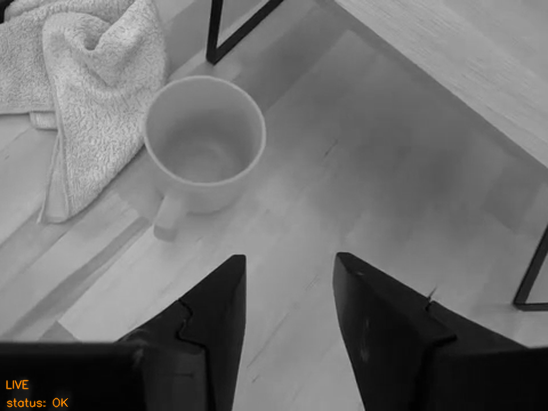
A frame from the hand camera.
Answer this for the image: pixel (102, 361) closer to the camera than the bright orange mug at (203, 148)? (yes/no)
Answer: yes
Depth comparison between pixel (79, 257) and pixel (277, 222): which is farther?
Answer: pixel (277, 222)
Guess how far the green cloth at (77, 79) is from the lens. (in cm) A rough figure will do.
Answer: 31 cm
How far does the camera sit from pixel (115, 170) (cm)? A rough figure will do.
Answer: 31 cm
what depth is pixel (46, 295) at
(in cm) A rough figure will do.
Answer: 28 cm
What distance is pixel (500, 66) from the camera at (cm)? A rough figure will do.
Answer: 26 cm
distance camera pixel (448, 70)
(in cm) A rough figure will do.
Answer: 25 cm
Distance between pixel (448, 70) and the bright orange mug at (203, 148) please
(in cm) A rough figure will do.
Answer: 20 cm
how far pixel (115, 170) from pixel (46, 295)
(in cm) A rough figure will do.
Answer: 12 cm
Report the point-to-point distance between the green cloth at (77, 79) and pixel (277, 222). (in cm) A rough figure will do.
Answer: 22 cm
